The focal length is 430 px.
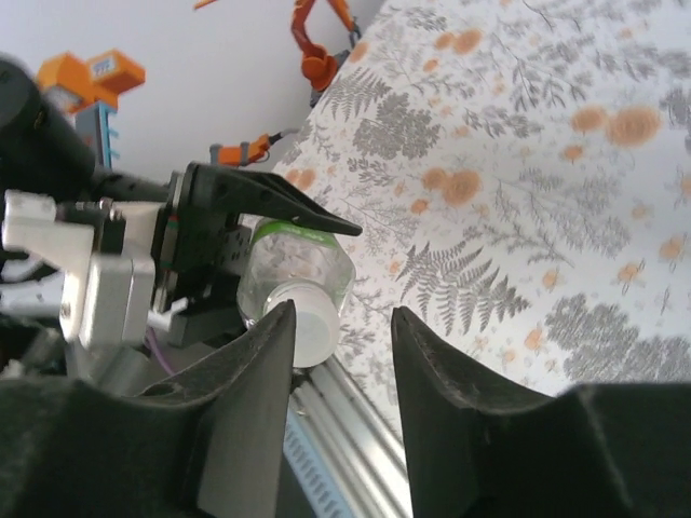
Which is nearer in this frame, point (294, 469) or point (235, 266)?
point (235, 266)

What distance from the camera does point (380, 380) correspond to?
47.6 cm

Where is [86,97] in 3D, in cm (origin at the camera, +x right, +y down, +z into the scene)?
(-38.3, -23.5, 61.8)

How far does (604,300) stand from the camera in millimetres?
361

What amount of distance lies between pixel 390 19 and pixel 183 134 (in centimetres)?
39.4

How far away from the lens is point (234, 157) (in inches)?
30.98

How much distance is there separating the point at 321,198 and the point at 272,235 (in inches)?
17.03

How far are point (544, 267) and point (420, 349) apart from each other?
0.349 meters

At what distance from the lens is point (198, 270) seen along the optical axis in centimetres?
26.5

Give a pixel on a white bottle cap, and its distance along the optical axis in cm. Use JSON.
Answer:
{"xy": [311, 325], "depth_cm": 17.9}

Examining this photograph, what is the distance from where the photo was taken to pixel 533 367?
1.243ft

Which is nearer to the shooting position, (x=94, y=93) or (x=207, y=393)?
(x=207, y=393)

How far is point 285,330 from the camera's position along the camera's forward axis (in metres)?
0.124

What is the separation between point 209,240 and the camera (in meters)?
0.257

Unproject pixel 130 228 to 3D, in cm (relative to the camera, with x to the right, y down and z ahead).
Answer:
(-10.4, -1.4, 20.2)

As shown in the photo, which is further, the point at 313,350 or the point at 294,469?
the point at 294,469

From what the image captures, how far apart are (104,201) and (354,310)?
13.22 inches

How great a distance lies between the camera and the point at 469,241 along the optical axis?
0.464m
